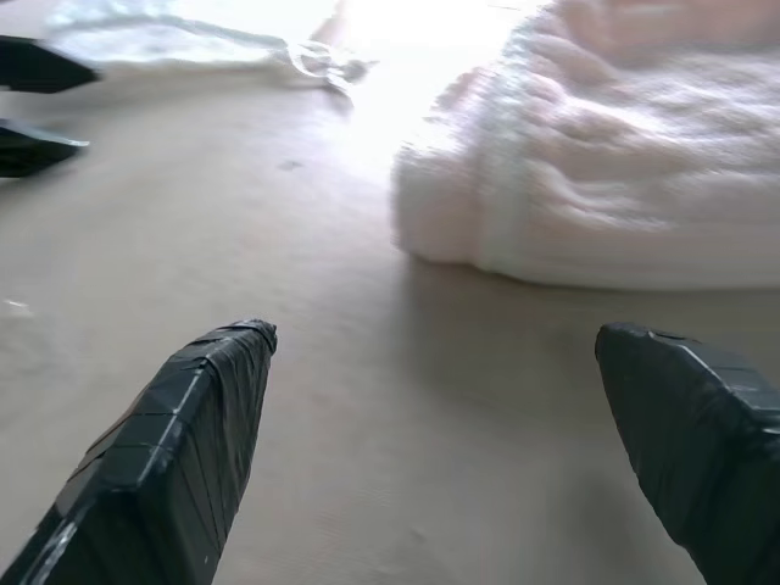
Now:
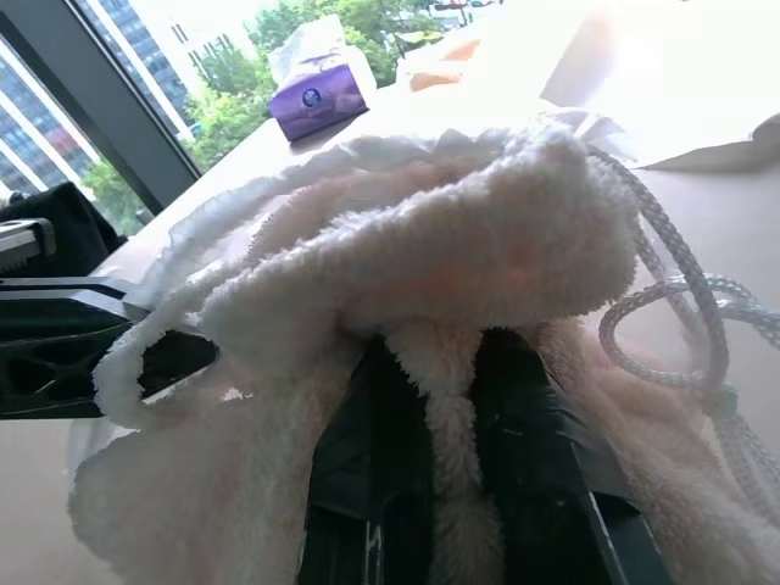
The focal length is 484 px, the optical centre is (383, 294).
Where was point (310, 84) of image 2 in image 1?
out of view
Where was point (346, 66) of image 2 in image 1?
out of view
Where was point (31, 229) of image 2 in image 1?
out of view
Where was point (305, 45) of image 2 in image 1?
out of view
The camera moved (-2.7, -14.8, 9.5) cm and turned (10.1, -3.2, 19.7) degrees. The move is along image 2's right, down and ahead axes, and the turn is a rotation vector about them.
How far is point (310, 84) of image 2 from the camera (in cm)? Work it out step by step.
Match in image 1: out of view, so can't triangulate
Depth ≈ 55.9 cm
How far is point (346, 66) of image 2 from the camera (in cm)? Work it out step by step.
Match in image 1: out of view, so can't triangulate
Depth ≈ 53.3 cm
